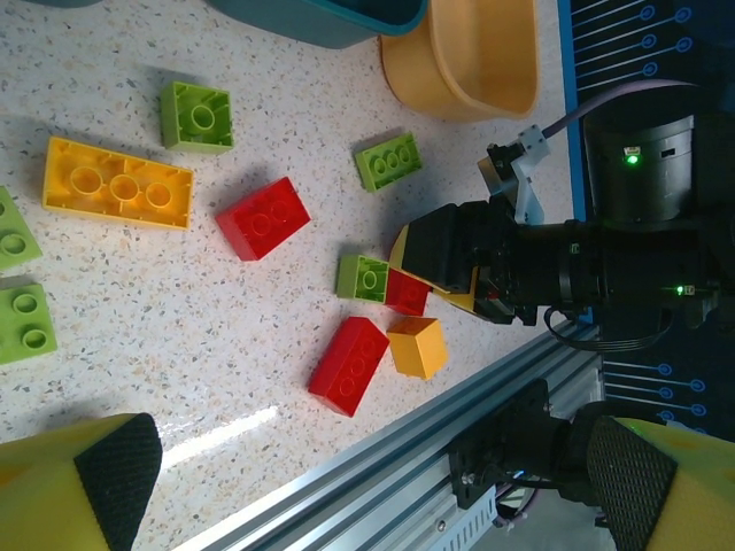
Question: Toward the green brick located at (195, 111) in the image: is the red lego located at (258, 223) moved up or down?
(A) down
(B) up
Answer: (B) up

Question: Direction to move the red lego located at (258, 223) so it's aligned with the gripper (right/left, image frame)?
(A) left
(B) right
Answer: (B) right

Question: Can you confirm whether the green brick located at (195, 111) is to the right of the gripper?
(A) Yes
(B) No
Answer: (B) No

Question: i'm wondering: would 28 cm forward take the fingertips past the red lego located at (258, 223)?
(A) No
(B) Yes
Answer: (B) Yes

